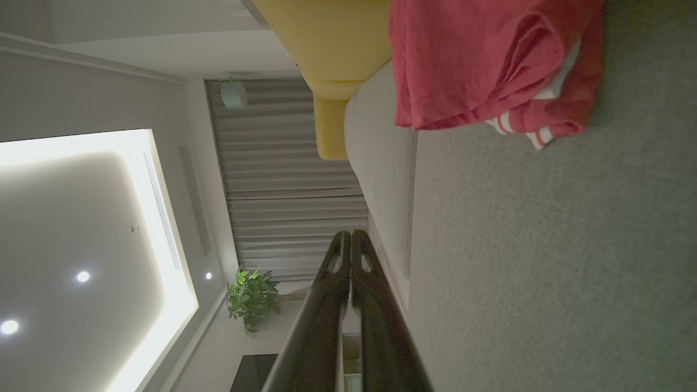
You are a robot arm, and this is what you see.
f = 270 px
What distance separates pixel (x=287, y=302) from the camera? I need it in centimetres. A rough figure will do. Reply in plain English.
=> In this image, the depth of pixel (x=287, y=302) is roughly 372 centimetres.
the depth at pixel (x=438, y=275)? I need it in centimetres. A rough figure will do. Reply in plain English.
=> In camera coordinates, pixel (x=438, y=275) has a depth of 28 centimetres.
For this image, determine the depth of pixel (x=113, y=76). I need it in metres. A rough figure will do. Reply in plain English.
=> The camera sees pixel (x=113, y=76) at a depth of 2.27 metres.
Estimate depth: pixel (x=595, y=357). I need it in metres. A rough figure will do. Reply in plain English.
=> The estimated depth of pixel (x=595, y=357) from the camera is 0.11 metres.
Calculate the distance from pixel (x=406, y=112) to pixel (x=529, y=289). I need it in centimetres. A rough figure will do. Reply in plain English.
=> The Euclidean distance from pixel (x=406, y=112) to pixel (x=529, y=289) measures 17 centimetres.
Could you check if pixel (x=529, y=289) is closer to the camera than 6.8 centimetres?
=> no
